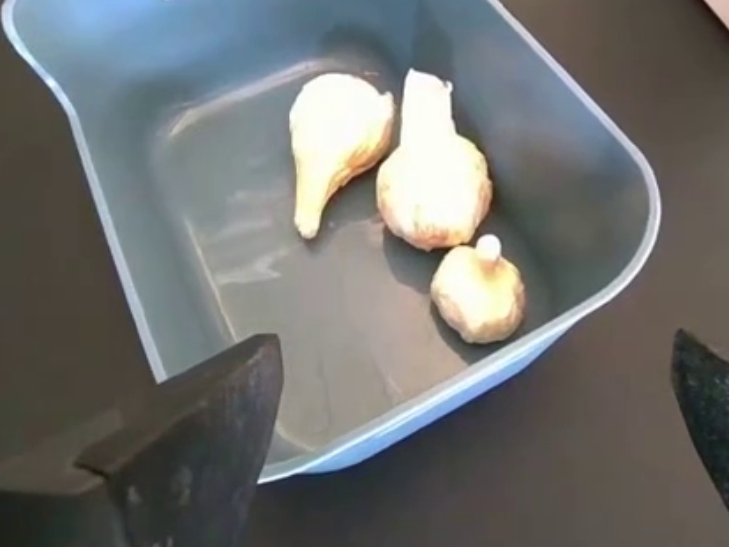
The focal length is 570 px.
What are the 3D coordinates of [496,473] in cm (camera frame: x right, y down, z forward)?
(4.5, 6.7, 19.0)

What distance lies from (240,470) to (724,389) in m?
0.074

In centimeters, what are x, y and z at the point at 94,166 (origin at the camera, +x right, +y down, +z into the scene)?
(-8.8, -3.5, 19.7)

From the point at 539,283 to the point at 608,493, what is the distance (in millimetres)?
75

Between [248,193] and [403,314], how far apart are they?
0.291ft

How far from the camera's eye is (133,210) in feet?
0.698

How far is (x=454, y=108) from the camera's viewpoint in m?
0.236

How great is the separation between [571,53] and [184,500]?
0.276 m

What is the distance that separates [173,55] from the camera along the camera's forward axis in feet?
0.821

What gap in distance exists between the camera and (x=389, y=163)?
0.708ft

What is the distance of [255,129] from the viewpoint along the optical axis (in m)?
0.268

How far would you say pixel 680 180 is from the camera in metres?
0.235

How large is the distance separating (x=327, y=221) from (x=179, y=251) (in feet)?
0.195

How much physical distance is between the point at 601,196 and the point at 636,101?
12.9 centimetres

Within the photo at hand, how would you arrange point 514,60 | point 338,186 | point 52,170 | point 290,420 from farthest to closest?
point 52,170 > point 338,186 > point 290,420 > point 514,60

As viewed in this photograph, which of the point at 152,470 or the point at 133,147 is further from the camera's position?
the point at 133,147

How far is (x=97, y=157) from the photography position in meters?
0.207

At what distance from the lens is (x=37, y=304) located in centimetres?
24.2

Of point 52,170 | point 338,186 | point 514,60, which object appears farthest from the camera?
point 52,170

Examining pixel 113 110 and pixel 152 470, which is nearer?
pixel 152 470

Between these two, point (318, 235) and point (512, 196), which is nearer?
point (512, 196)

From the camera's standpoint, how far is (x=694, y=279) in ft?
0.700

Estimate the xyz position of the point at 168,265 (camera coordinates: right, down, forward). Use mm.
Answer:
(-70, -3, 215)
